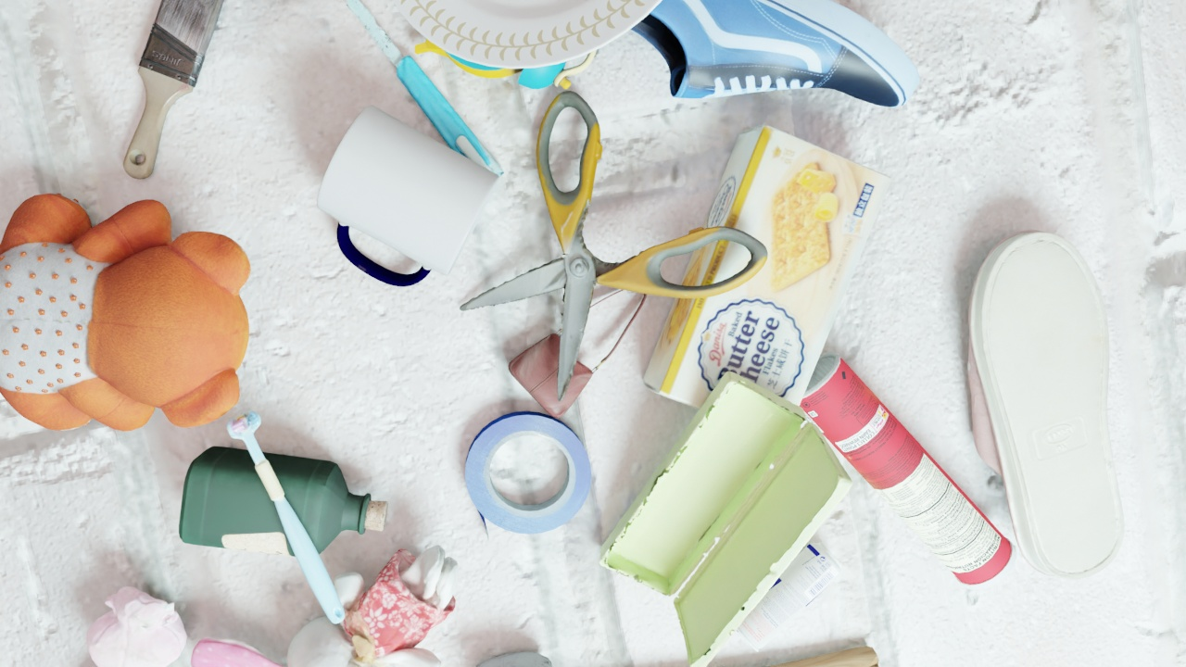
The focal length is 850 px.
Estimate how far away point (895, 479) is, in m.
0.632
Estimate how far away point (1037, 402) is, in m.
0.639
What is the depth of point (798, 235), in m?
0.599
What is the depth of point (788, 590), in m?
0.650
